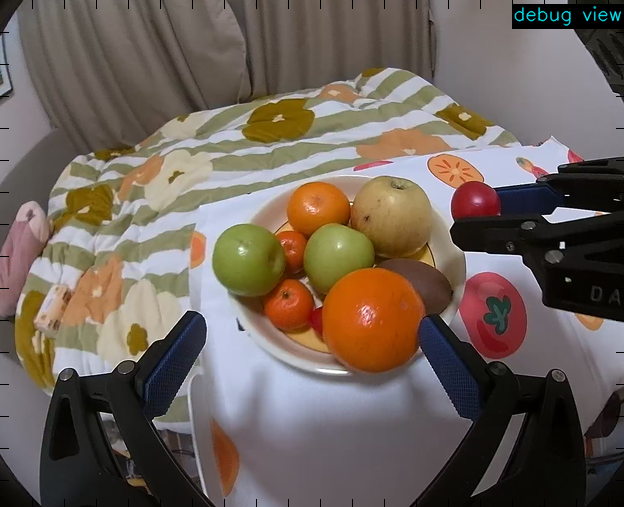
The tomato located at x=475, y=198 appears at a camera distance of 114 millimeters.
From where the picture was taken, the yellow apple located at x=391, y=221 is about 181 millimeters away.
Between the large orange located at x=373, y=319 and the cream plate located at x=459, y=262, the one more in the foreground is the large orange.
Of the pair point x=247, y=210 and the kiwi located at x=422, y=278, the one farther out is point x=247, y=210.
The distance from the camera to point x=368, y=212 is 190 millimeters.
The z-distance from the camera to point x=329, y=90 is 937 millimeters.
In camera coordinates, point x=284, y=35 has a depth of 834 millimeters.
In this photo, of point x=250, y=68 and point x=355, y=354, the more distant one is point x=250, y=68.
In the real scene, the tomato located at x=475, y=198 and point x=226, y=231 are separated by 161 millimeters, point to point.
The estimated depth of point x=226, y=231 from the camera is 171 millimeters.
